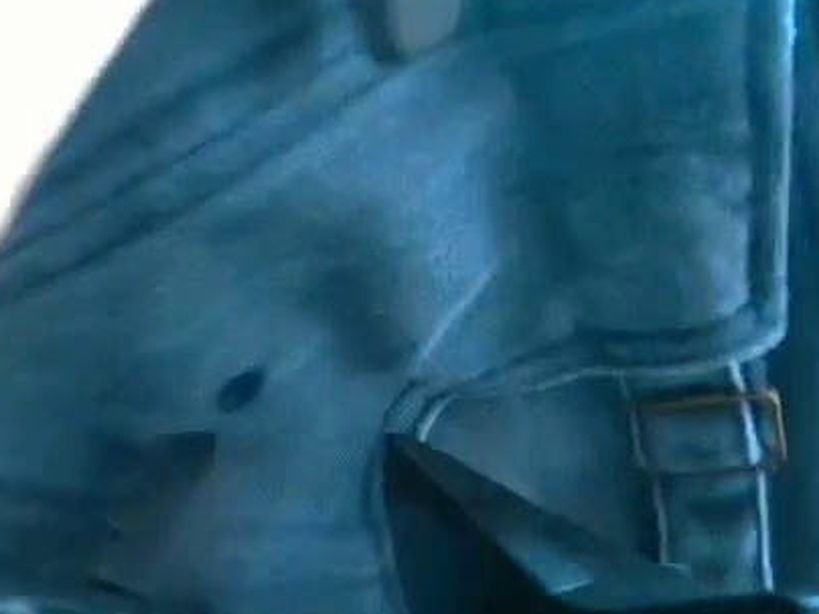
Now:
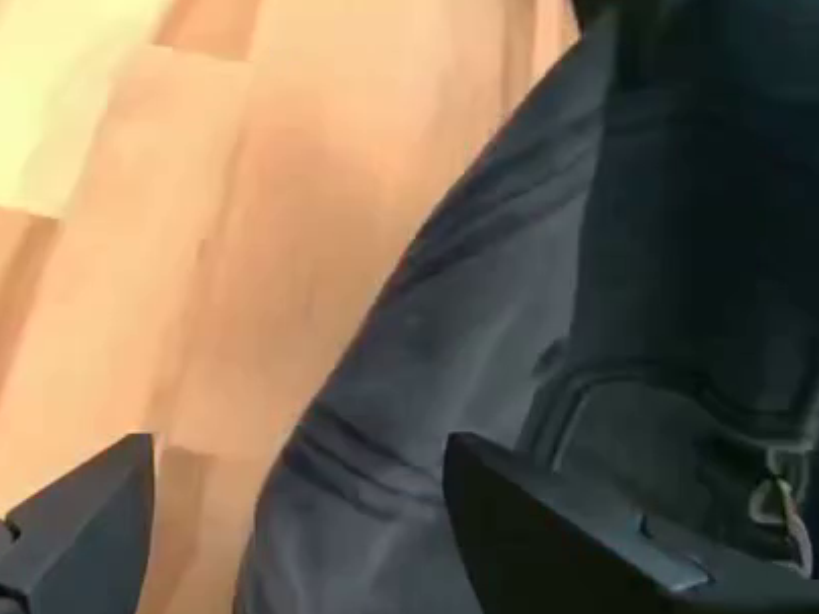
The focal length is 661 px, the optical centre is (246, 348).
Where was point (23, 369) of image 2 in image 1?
out of view
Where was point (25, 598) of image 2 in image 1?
on the gripper
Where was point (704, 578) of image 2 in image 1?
on the gripper
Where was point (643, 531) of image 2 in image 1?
on the gripper
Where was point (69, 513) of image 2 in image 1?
on the gripper
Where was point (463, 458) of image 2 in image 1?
on the gripper
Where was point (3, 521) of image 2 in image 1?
on the gripper
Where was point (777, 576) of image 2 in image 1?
on the gripper
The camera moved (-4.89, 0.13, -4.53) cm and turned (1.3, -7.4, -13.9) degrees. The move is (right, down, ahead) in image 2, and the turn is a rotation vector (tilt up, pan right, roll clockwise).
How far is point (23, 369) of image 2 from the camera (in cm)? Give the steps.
Match in image 1: out of view, so can't triangulate
Depth by eye ≈ 17.0 cm
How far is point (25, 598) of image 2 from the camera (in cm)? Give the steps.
Match in image 1: it moves with the camera, so can't triangulate
Depth by eye ≈ 5.8 cm
